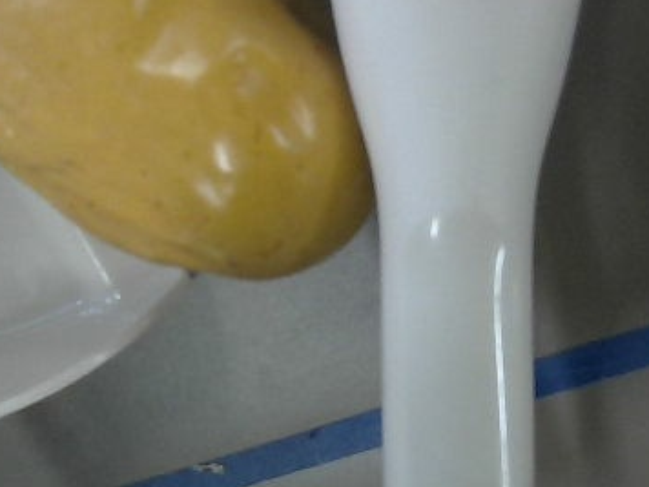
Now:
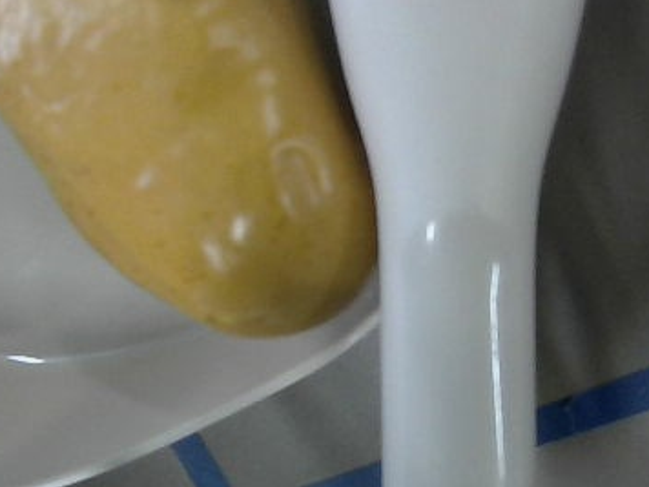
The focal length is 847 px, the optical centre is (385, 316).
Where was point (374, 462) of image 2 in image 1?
[124, 484]
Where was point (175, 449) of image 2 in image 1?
out of view
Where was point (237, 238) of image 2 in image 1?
moved
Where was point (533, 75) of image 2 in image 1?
moved
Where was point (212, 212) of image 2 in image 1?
moved
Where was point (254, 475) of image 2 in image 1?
out of view
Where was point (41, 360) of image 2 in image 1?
out of view
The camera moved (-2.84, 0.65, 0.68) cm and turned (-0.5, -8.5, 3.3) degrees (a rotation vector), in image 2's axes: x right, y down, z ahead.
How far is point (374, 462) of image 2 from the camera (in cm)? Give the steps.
Match in image 1: (124, 484)
Lens distortion: small
Without the rotation = (124, 484) rotated by (0.5, 8.5, -3.3) degrees = (266, 482)
Shift in x = 266 - 374 = -108 px
Pixels from centre = 266 - 385 = -119 px
Depth = (focal length · move right - pixels from centre · move ahead) / shift = (847 · (-2.84) - (-119) · 0.68) / (-108) = (-2405.48 - (-80.92)) / (-108) = -2324.56 / (-108) = 21.5 cm
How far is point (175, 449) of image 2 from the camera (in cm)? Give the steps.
Match in image 1: out of view, so can't triangulate
Depth by eye ≈ 23.0 cm
